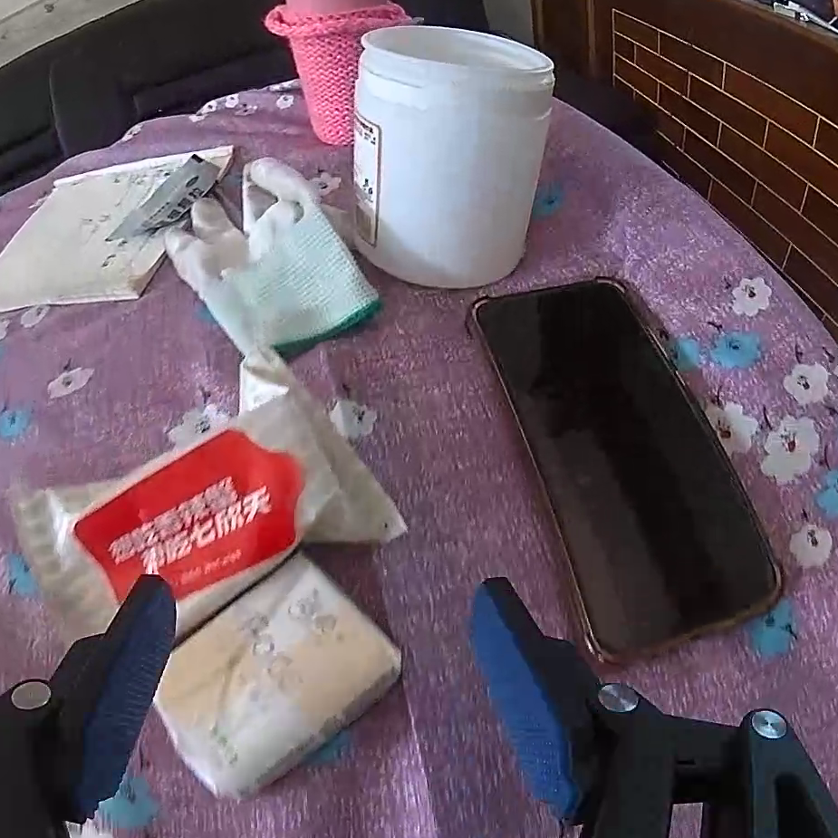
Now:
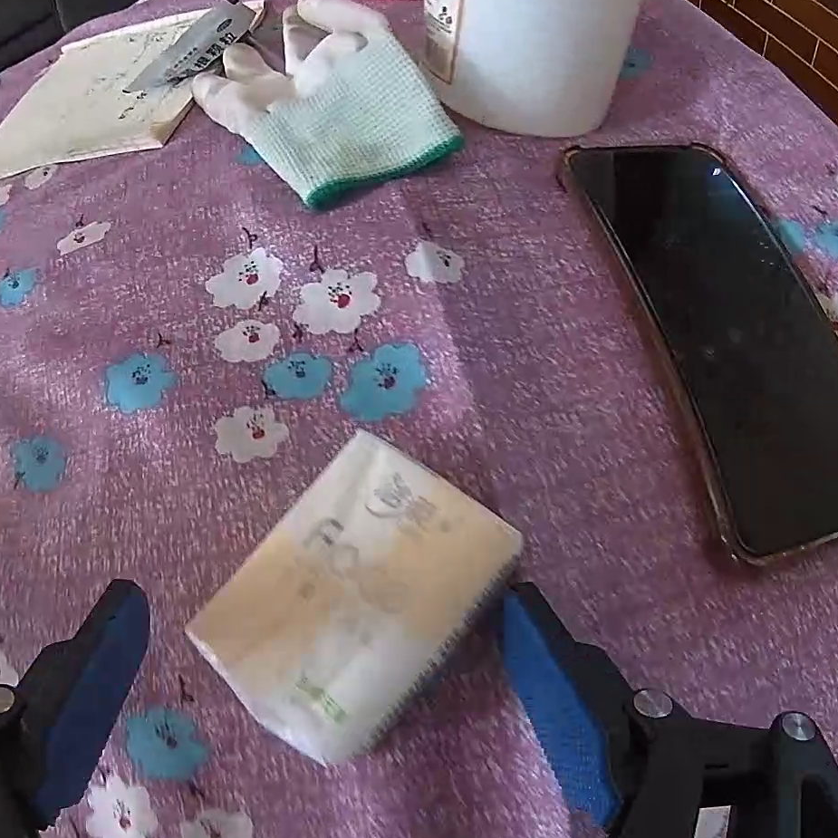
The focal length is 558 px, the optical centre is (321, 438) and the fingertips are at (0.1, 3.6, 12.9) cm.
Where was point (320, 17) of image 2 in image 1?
[268, 184]
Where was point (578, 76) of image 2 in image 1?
[484, 233]
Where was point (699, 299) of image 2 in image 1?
[588, 426]
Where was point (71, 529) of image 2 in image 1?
[56, 630]
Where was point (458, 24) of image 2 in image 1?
[378, 194]
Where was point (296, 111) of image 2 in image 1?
[245, 278]
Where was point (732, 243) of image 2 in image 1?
[624, 369]
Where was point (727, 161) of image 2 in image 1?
[630, 290]
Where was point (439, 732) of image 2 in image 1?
[339, 796]
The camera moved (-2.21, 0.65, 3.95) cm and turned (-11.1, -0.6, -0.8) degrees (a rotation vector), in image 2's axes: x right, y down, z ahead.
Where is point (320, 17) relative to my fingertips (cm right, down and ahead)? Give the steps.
In image 1: (268, 184)
Lens distortion: too large to triangulate
Estimated depth ~ 19.1 cm
Right of the camera ~ -0.1 cm
Down from the camera ~ -18.3 cm
Offset = (right, down, depth) - fingertips = (-0.1, -18.3, 19.1) - (0.1, 3.6, 12.9) = (-0.2, -21.9, 6.2) cm
Would closing now pinch that exact spot? no
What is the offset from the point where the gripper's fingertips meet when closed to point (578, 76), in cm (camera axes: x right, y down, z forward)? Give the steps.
In image 1: (484, 233)
Lens distortion: too large to triangulate
Estimated depth ~ 16.0 cm
Right of the camera ~ 9.6 cm
Down from the camera ~ -13.6 cm
Offset = (right, down, depth) - fingertips = (9.6, -13.6, 16.0) - (0.1, 3.6, 12.9) = (9.5, -17.2, 3.1) cm
Would closing now pinch that exact spot? no
